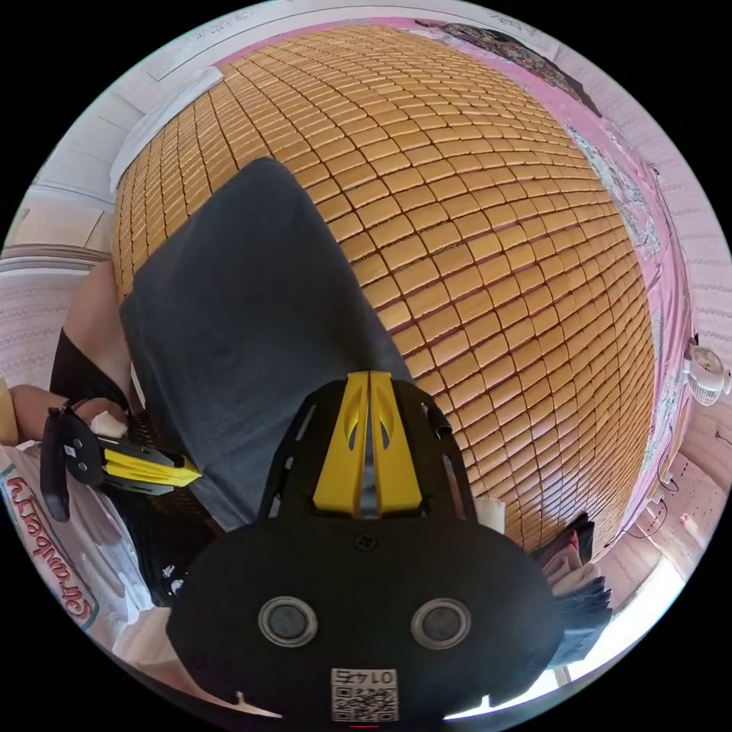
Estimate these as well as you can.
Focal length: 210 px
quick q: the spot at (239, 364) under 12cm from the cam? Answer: no
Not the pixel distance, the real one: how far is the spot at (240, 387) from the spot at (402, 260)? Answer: 16.5cm
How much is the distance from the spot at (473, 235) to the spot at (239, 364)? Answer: 22.4cm
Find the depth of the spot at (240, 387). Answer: 16.2cm
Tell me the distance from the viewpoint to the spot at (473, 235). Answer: 14.6cm
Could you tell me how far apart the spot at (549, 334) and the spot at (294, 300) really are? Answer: 23.0cm
